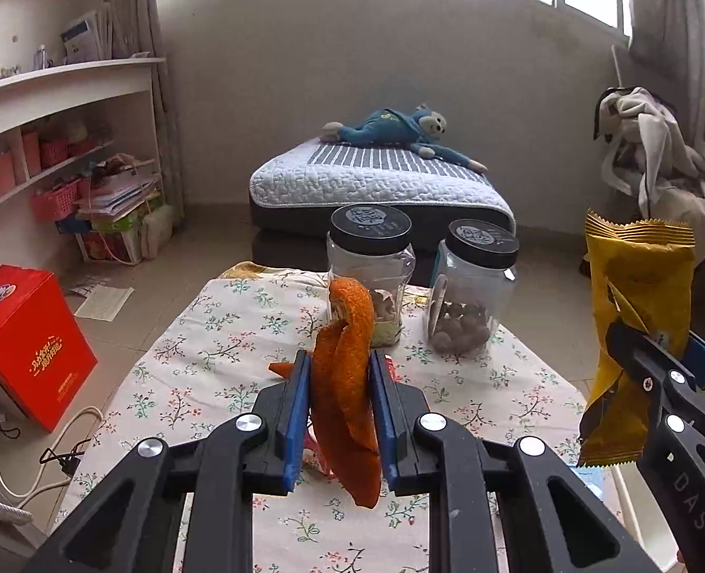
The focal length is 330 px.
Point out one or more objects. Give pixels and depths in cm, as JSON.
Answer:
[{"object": "orange peel", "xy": [347, 387], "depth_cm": 10.1}]

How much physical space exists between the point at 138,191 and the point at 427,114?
98.3 centimetres

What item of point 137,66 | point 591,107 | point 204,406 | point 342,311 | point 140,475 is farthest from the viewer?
point 591,107

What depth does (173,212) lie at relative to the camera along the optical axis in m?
1.140

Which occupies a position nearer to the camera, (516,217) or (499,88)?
(499,88)

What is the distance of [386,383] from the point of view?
0.095 m

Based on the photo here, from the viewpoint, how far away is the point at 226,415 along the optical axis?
1.053 ft

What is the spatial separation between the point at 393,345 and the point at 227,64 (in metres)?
1.141

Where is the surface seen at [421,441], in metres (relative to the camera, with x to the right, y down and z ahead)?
(0.017, 0.038, 0.072)

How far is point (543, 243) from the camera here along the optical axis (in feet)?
4.151

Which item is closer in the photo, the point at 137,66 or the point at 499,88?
the point at 137,66

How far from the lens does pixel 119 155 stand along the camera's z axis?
0.857 metres

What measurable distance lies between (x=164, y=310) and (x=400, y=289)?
76.0 centimetres

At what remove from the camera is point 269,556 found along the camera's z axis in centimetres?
20.2

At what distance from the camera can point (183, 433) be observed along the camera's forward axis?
0.962 feet

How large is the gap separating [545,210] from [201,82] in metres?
1.481

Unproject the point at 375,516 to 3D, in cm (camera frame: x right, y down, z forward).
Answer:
(2.3, 20.9, 24.4)

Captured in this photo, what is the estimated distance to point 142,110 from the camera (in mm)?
903
